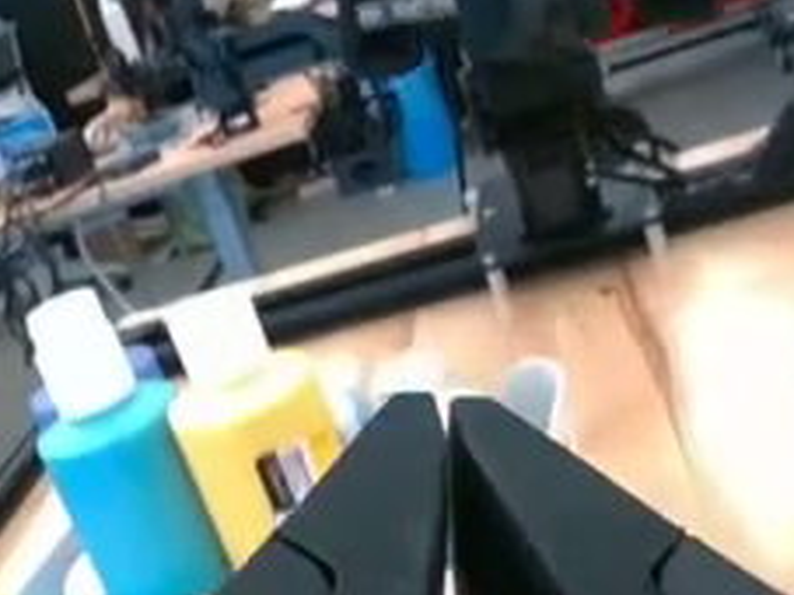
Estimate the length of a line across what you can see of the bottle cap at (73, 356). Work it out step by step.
True span ≈ 2.7 cm
Endpoints: (40, 373), (115, 335)
Span in the image = √((115 − 40)² + (373 − 335)²) = 84 px
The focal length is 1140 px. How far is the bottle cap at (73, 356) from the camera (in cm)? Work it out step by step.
Depth = focal length × true span / span in the image = 1140 × 2.7 / 84 = 36.6 cm
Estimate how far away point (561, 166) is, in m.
0.749
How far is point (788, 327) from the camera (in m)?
0.578
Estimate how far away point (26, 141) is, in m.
2.490
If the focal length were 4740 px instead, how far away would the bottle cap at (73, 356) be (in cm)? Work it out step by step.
Depth = focal length × true span / span in the image = 4740 × 2.7 / 84 = 152.4 cm
